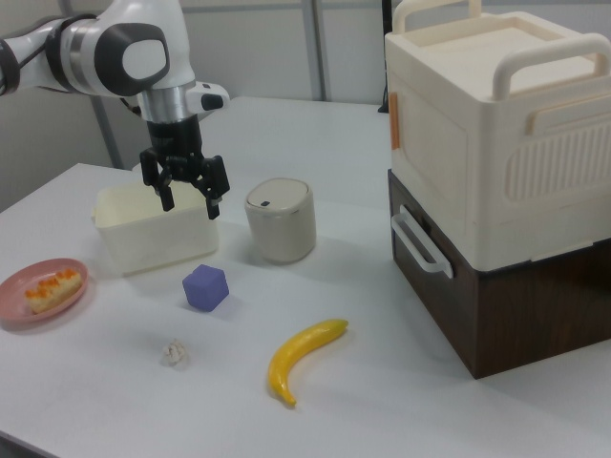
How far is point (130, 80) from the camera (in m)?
0.728
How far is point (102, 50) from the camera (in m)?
0.702
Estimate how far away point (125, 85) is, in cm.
73.1
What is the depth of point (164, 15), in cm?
77.0
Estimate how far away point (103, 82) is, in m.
0.719
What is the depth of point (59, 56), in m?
0.733
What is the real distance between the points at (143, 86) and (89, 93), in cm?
7.3
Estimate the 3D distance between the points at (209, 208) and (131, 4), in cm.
31.4
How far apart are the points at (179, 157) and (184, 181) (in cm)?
4.0
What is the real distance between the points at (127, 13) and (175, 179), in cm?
26.6
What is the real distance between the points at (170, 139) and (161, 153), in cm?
2.8
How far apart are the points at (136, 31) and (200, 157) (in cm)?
22.0
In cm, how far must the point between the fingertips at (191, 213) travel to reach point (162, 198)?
5.2
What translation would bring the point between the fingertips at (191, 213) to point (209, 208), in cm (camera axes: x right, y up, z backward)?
3.6, 0.6, 3.9
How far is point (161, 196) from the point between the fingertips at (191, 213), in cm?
5.5
